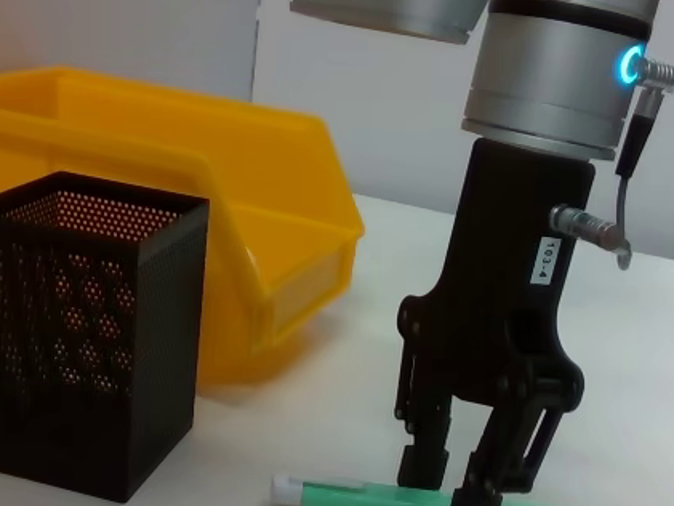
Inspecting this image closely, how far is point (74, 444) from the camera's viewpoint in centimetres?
38.0

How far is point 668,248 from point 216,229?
538mm

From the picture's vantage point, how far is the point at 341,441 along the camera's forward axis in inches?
17.85

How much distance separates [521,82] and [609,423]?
0.824 ft

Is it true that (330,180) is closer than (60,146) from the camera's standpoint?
No

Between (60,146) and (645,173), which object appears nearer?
(60,146)

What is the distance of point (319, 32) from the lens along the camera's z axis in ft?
2.920

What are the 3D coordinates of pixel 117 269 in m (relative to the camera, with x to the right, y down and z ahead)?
(-0.079, 0.006, 0.352)

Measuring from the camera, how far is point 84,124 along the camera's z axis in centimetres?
61.1

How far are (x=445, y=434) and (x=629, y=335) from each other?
286mm

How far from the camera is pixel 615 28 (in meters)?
0.310

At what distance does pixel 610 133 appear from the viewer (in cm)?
32.5

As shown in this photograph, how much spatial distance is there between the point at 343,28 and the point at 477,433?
50.3 cm

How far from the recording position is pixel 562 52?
0.311 metres

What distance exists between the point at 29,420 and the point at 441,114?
1.888ft

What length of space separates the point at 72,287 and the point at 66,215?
0.261 feet

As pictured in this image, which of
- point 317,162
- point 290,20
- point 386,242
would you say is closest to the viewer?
point 317,162

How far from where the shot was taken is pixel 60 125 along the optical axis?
18.31 inches

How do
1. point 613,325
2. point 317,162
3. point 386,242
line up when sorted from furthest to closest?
point 386,242, point 613,325, point 317,162

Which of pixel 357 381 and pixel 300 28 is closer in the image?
pixel 357 381

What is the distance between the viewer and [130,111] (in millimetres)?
597

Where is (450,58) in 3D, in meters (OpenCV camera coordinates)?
(0.099, -0.170, 0.865)

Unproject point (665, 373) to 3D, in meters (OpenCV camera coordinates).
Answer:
(0.193, 0.072, 0.580)
